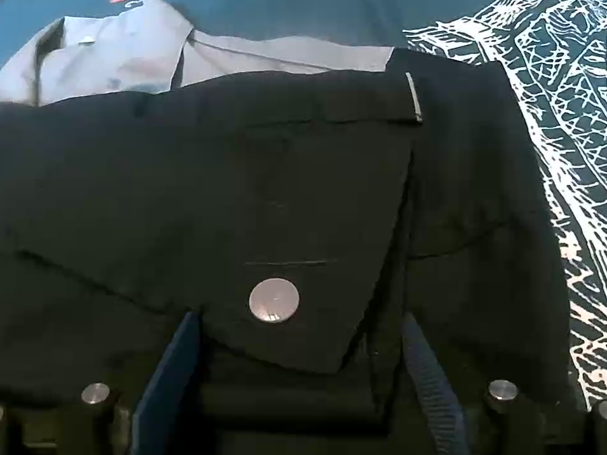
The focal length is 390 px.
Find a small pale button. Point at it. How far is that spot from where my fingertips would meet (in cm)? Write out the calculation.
Where the fingertips would meet: pixel (307, 325), depth ≈ 12.9 cm
Small pale button: pixel (276, 297), depth ≈ 10.6 cm
Ahead = object depth - fingertip depth = 10.6 - 12.9 = -2.3 cm
Right of the fingertips ≈ -0.9 cm
Down from the fingertips ≈ -1.5 cm
Distance = sqrt(ahead^2 + right^2 + down^2) = sqrt((-2.3)^2 + (-0.9)^2 + (-1.5)^2) = 2.9 cm
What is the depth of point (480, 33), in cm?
19.8
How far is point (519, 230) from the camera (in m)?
0.112
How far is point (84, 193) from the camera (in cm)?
13.8
